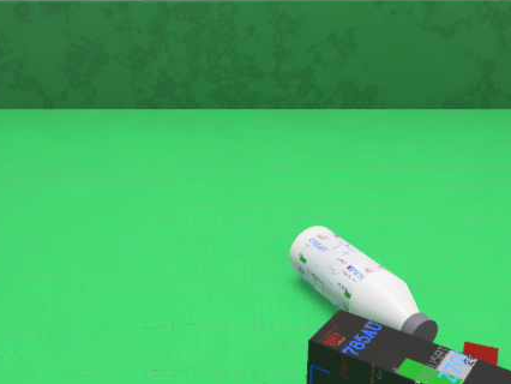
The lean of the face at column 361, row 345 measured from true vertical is 90 deg.
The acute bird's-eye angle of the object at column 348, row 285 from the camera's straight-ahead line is 30 deg.
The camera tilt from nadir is 66 deg.
